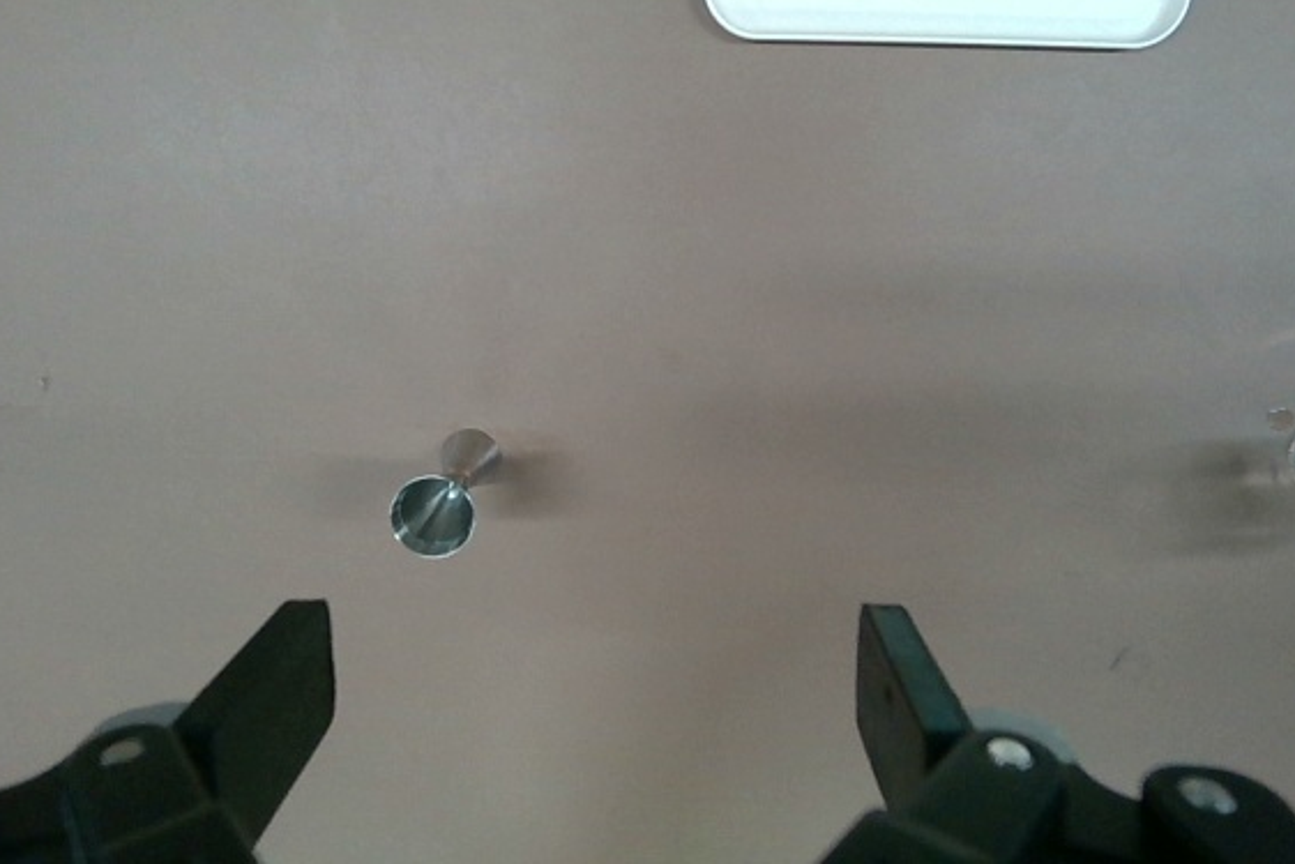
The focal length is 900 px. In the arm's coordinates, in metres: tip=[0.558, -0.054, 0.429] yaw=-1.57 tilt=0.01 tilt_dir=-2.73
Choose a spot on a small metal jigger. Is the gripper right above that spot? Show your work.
Small metal jigger: pixel (436, 505)
Where the gripper would land: (633, 351)
Offset right in the image ≈ -0.112 m
Offset up in the image ≈ -0.073 m
Image right, in the arm's axes = (cos(yaw), sin(yaw)) = (cos(-1.57), sin(-1.57)) = (0.001, -1.000)
Image up, in the arm's axes = (-sin(yaw), cos(yaw)) = (1.000, 0.001)
Move = offset right × image right + offset up × image up = -0.112 × (0.001, -1.000) + (-0.073) × (1.000, 0.001) = (-0.073, 0.112) m
New position = tip + move = (0.558, -0.054) + (-0.073, 0.112) = (0.485, 0.058) m
Distance to move = √((-0.073)² + 0.112²) = 0.134 m
Lined up (within 0.02 m)? 0.134 ≥ 0.02, so no
